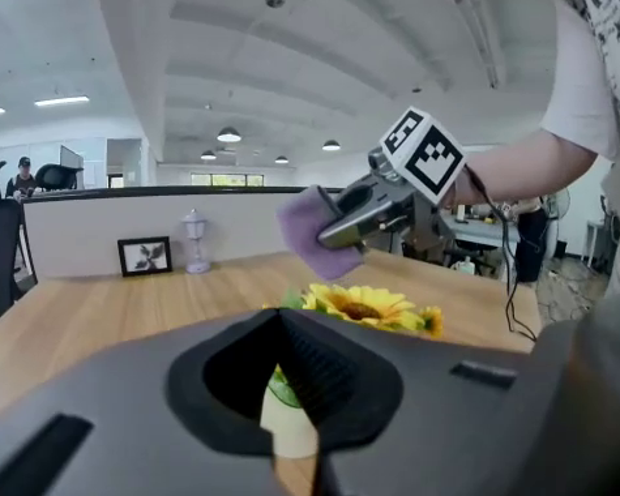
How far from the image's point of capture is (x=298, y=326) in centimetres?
9.6

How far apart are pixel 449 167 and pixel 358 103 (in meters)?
5.72

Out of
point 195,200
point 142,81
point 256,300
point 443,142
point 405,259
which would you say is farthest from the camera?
point 142,81

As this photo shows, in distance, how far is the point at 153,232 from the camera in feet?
1.55

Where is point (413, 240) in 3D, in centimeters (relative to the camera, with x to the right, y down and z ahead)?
(12.7, -0.6, 23.6)

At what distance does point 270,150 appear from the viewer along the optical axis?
5.45 metres

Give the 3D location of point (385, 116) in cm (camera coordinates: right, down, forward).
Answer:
(220.7, -346.3, 458.7)

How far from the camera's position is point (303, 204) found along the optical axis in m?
0.24

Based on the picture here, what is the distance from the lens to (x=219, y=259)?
63.6 cm

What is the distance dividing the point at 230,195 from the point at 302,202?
45.4cm

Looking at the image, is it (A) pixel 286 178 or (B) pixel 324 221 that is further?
(A) pixel 286 178

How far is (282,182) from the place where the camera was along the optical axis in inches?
225.04

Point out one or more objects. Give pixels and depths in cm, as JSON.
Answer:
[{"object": "little lamp", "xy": [196, 242], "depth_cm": 53.1}]

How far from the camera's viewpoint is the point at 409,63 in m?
2.69

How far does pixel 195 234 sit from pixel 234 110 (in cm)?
534.3

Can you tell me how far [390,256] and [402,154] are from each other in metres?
0.66

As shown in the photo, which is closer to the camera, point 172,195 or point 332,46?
point 172,195

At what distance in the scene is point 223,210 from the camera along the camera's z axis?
23.67 inches
